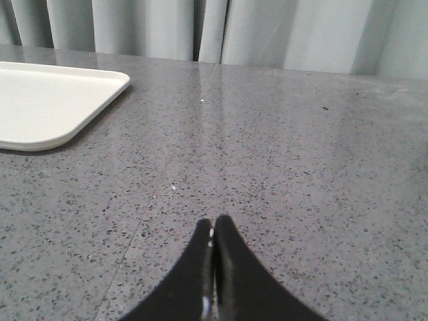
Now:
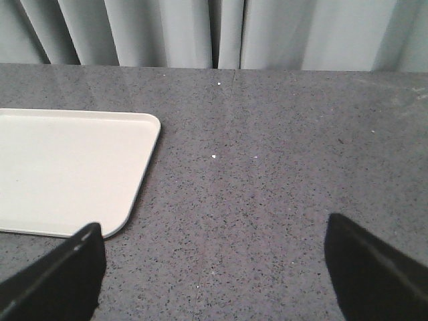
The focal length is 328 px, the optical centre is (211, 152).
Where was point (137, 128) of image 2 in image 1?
[103, 84]
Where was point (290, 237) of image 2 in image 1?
[272, 166]
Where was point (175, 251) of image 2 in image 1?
[127, 168]
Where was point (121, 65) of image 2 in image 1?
[97, 51]
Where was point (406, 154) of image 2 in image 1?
[396, 120]
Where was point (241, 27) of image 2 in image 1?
[224, 19]
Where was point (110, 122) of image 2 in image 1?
[74, 79]
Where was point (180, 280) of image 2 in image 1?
[128, 191]
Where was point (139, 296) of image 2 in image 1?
[68, 202]
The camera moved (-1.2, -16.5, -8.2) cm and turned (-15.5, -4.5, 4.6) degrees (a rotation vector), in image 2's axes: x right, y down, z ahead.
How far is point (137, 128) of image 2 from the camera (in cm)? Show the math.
In image 1: (103, 84)
Lens distortion: small
Without the rotation = (103, 84) rotated by (15.5, 4.5, -4.6) degrees = (113, -5)
Disparity in y = -5 - 128 = -133 px
Pixels from centre = -5 - 152 = -157 px
Depth = (focal length * move down - pixels from centre * move ahead) / disparity = (328 * (-16.5) - (-157) * (-8.2)) / (-133) = (-5412 - 1287.4) / (-133) = -6699.4 / (-133) = 50.4 cm
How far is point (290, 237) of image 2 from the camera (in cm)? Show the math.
In image 1: (272, 166)
Lens distortion: small
Without the rotation = (272, 166) rotated by (15.5, 4.5, -4.6) degrees = (299, 69)
Disparity in y = 69 - 237 = -168 px
Pixels from centre = 69 - 152 = -83 px
Depth = (focal length * move down - pixels from centre * move ahead) / disparity = (328 * (-16.5) - (-83) * (-8.2)) / (-168) = (-5412 - 680.6) / (-168) = -6092.6 / (-168) = 36.3 cm
